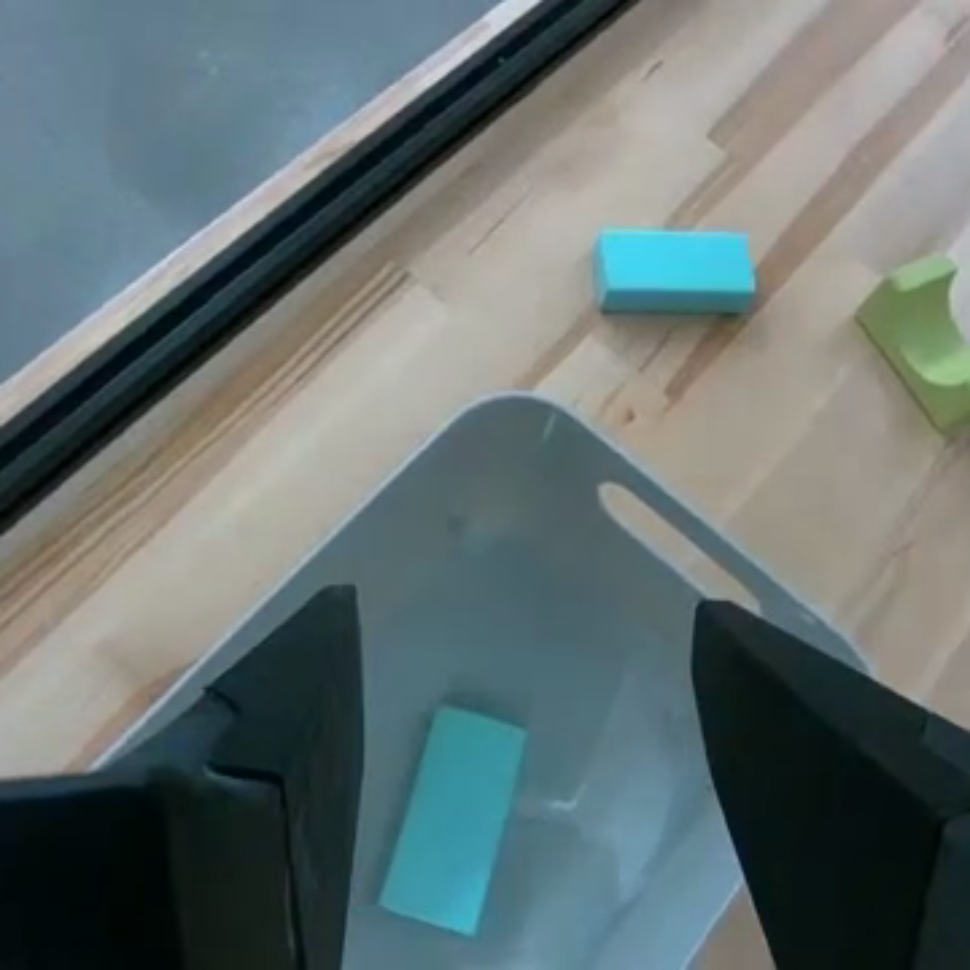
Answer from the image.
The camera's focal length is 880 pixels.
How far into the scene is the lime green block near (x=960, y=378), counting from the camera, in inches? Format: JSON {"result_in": 13.0}
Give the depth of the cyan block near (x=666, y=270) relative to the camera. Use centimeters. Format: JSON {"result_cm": 34.1}
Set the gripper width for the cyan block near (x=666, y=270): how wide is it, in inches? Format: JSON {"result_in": 1.3}
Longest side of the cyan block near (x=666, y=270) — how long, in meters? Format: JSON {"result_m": 0.062}
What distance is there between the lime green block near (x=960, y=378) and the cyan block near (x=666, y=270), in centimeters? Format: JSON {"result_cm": 11.9}
